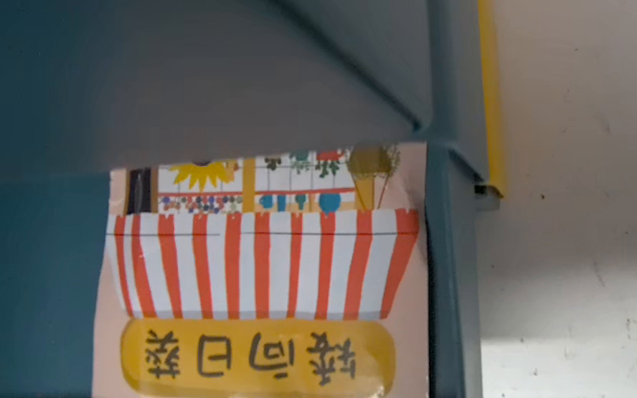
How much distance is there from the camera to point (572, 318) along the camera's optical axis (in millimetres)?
190

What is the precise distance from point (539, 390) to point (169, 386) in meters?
0.143

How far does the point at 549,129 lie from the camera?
0.199 m

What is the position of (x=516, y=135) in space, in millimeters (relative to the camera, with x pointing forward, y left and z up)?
(206, -90, 27)

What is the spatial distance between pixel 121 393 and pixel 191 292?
0.137 feet

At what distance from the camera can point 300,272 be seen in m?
0.150

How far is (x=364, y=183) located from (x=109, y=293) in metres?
0.094

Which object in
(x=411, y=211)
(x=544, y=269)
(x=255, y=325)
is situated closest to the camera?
(x=411, y=211)

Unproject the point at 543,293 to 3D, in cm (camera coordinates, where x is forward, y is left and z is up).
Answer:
(19.7, -9.9, -4.0)

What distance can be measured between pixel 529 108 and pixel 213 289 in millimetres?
146

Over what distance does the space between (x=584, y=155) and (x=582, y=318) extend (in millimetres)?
67

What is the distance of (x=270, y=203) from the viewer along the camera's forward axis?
15.4 cm

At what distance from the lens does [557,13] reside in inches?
7.92

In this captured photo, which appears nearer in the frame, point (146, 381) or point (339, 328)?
point (339, 328)

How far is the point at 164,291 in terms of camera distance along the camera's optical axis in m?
0.172

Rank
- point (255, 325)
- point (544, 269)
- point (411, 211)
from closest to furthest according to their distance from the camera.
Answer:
point (411, 211)
point (255, 325)
point (544, 269)

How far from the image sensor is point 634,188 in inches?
7.14

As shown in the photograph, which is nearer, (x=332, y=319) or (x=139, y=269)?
(x=332, y=319)

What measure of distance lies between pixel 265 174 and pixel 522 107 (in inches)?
4.82

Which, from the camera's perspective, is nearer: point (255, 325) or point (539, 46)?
point (255, 325)

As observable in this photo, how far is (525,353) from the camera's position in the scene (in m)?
0.199

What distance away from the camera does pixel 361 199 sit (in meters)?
0.141

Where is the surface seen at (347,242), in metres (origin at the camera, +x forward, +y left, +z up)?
(0.143, -0.010, -0.012)
